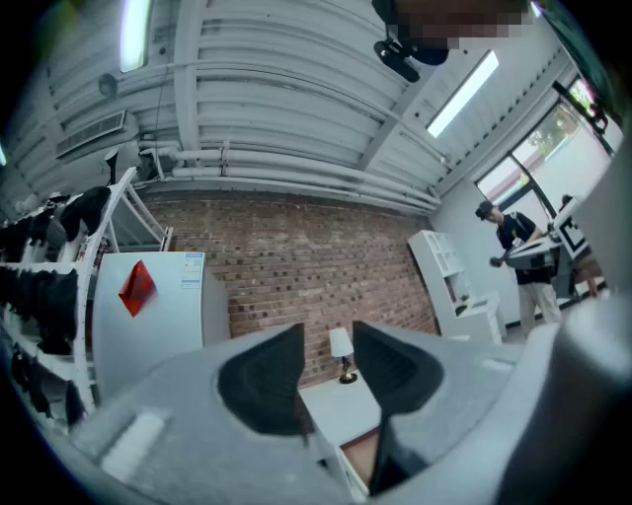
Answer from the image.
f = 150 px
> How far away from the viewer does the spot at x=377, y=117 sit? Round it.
~126 cm
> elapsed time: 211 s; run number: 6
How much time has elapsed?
The elapsed time is 211 s.
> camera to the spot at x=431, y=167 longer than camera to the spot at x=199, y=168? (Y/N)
Y
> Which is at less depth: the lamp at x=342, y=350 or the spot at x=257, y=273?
the lamp at x=342, y=350
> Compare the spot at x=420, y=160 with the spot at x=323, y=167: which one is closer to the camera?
the spot at x=323, y=167
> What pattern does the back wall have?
The back wall has a pattern of reddish-brown bricks laid in rows.
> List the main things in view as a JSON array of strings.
["gripper jaws", "brick wall", "table lamp", "white table", "white refrigerator", "red diamond-shaped decoration", "rack with dark items", "white shelf unit", "person in a cap", "ceiling lights", "pipes", "window"]
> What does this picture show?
A wide-angle view past two dark gripper jaws shows a room with a brick wall, a white refrigerator, a small lamp on a white table and a person standing near the windows.
